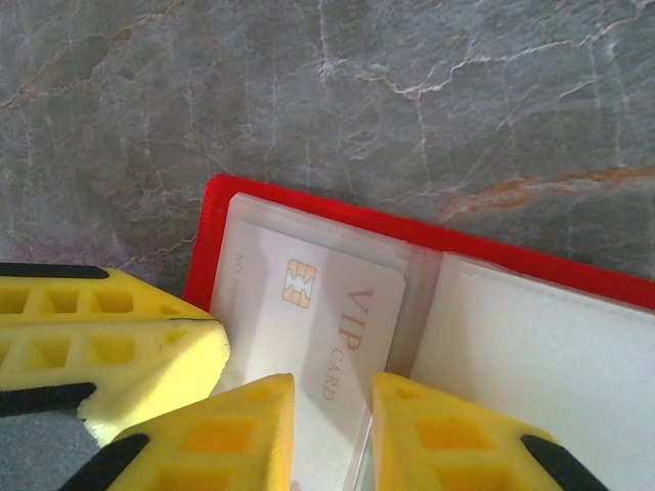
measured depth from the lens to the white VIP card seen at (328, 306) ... 10 cm
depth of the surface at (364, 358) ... 10 cm
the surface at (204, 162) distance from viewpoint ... 13 cm
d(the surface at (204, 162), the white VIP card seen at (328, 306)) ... 6 cm
